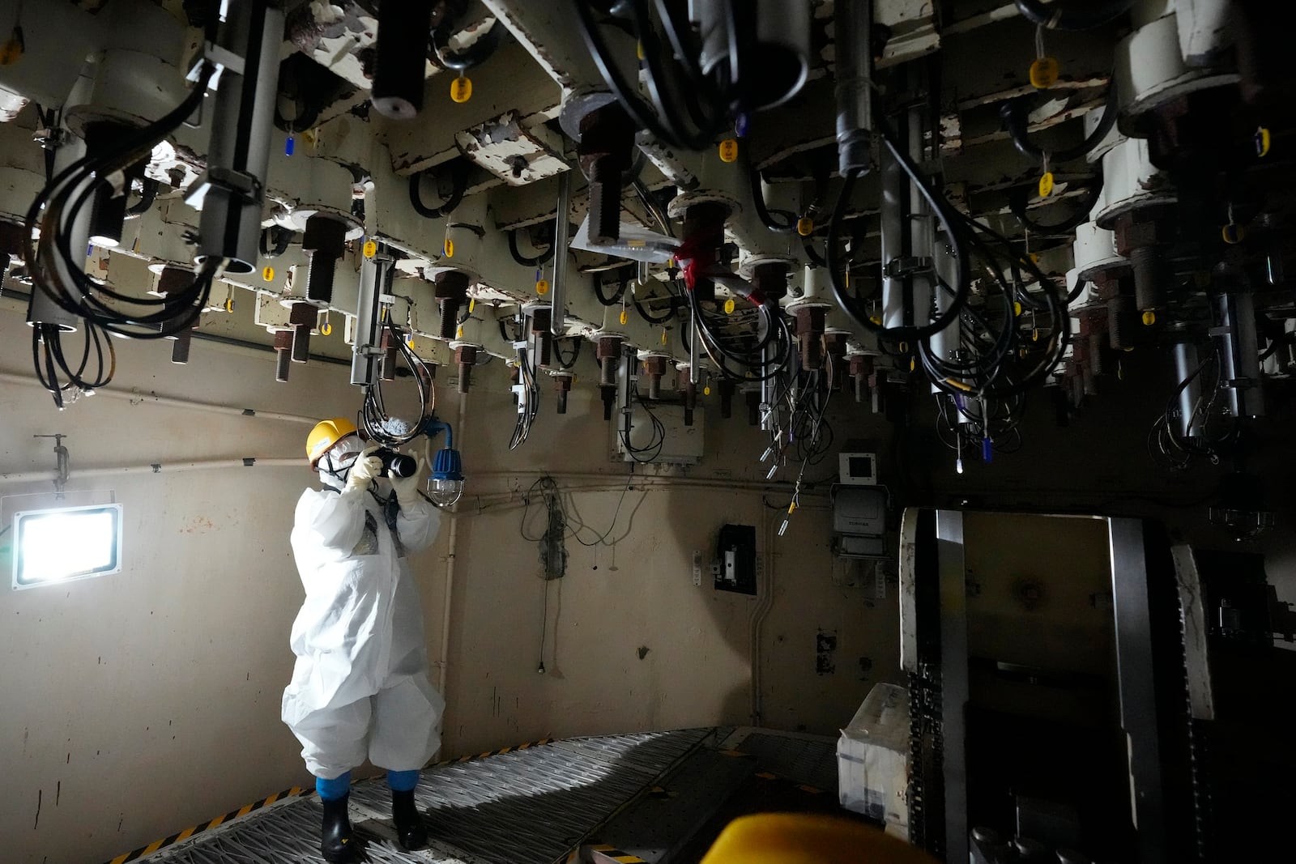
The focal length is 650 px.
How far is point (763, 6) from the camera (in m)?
1.070
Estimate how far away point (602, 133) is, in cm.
137.9
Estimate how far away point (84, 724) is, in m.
3.386
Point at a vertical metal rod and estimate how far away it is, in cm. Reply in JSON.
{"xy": [920, 229], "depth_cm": 183.3}
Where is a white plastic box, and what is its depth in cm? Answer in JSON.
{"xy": [876, 759], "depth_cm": 241.7}
